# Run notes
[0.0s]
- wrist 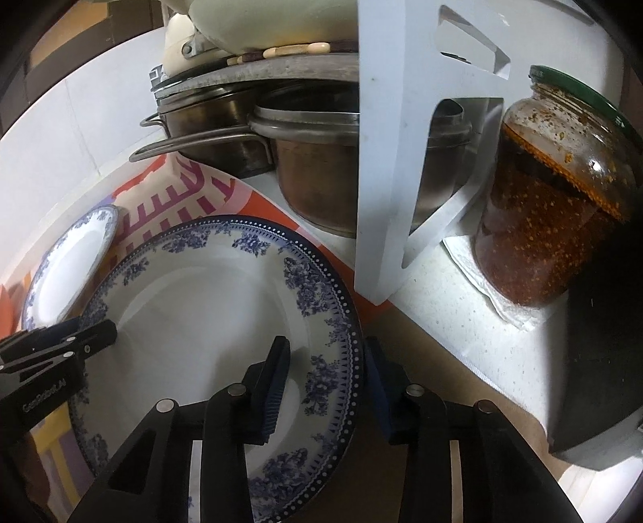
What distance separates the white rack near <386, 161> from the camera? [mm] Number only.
57
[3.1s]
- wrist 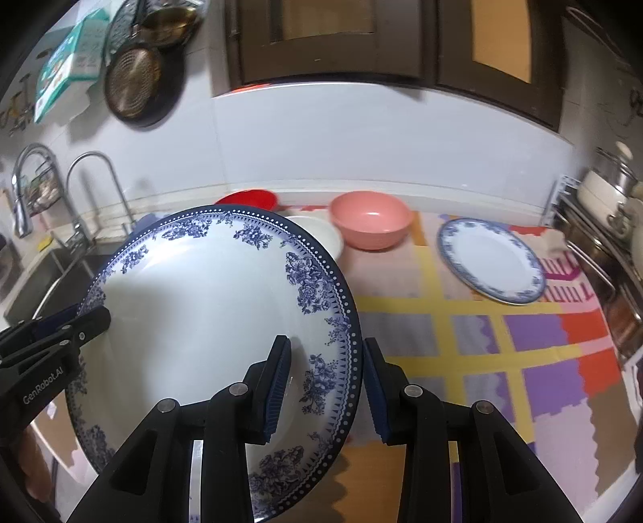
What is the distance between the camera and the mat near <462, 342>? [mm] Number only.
252
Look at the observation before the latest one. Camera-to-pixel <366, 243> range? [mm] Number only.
85
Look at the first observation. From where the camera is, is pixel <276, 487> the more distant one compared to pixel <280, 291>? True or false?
False.
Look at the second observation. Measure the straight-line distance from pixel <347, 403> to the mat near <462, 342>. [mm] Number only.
216
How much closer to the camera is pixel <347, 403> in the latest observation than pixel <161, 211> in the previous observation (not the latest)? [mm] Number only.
122
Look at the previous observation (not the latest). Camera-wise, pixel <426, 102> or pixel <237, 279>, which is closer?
pixel <426, 102>
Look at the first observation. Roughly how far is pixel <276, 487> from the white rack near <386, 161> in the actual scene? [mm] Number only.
128
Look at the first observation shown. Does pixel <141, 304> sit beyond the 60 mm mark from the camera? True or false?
True.
